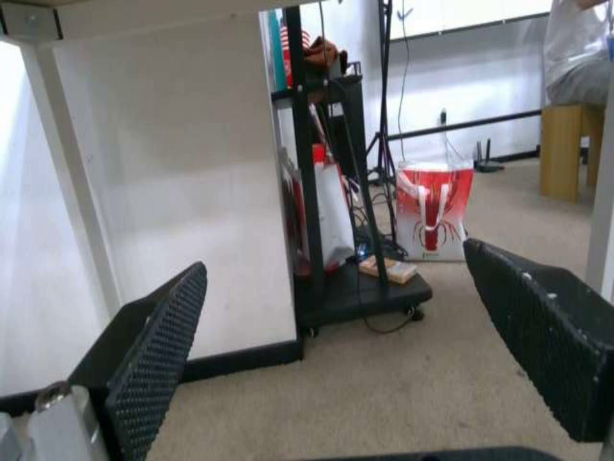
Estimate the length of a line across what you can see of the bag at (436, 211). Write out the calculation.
Physical span ≈ 25.7 cm
Edge pixels: (397, 211), (464, 211)
Span in pixels = 464 − 397 = 67 px
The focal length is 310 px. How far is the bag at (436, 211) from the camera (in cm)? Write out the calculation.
Depth = focal length × physical span / span in pixels = 310 × 25.7 / 67 = 118.9 cm
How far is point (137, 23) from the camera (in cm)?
59.4
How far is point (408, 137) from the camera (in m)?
2.84
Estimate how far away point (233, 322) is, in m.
0.87
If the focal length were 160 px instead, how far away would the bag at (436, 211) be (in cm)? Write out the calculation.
Depth = focal length × physical span / span in pixels = 160 × 25.7 / 67 = 61.4 cm
